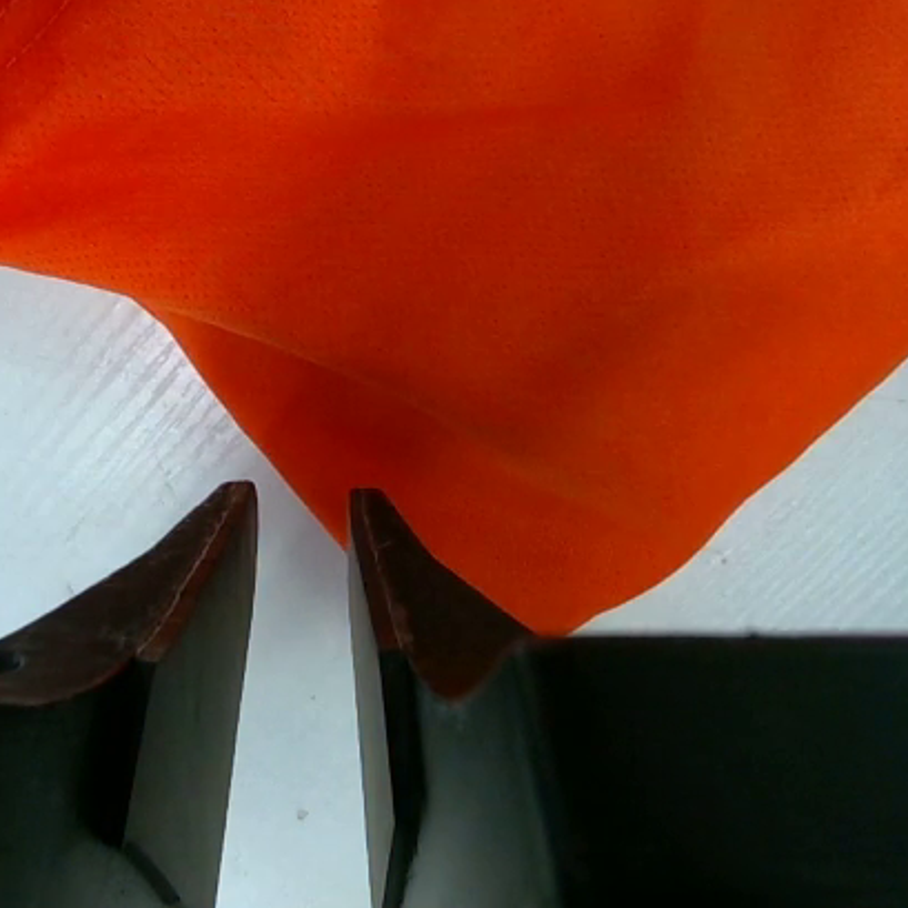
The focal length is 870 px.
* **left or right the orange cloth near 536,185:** Right.
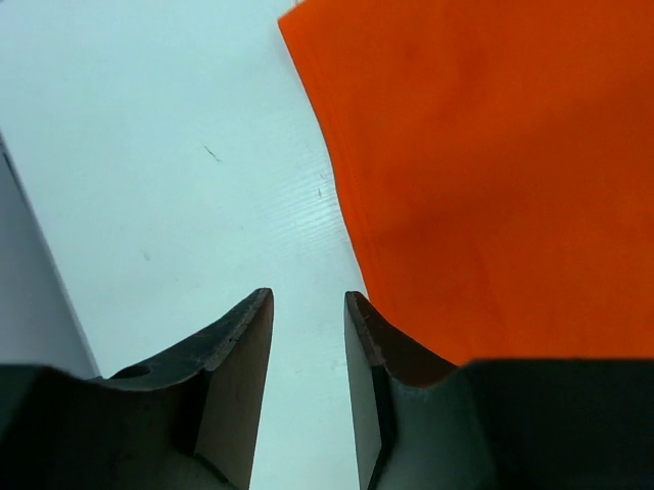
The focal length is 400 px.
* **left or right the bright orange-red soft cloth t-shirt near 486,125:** Right.
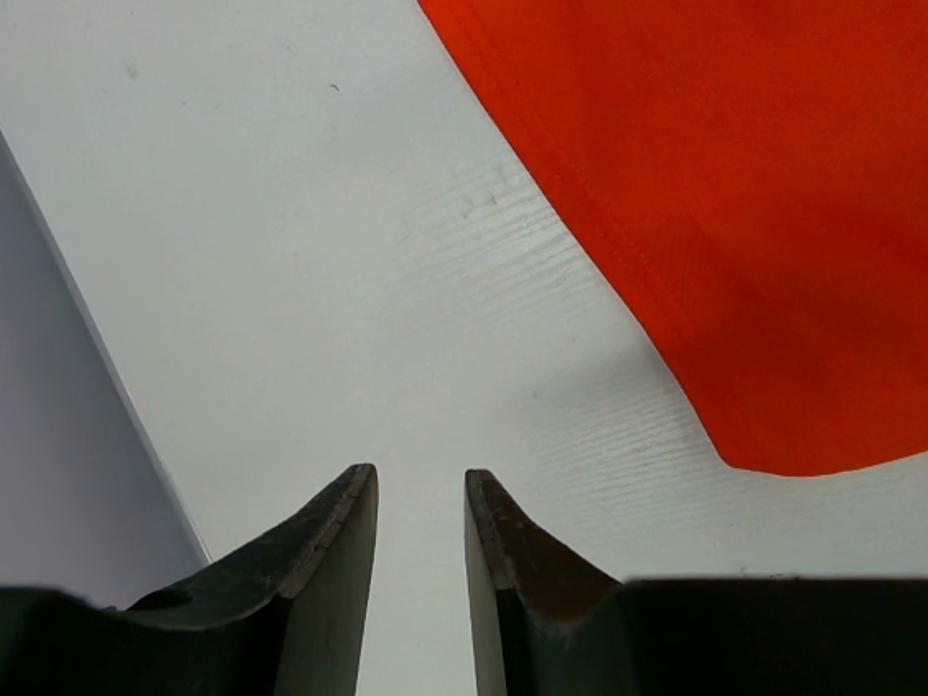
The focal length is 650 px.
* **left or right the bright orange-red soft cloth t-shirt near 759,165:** Right.
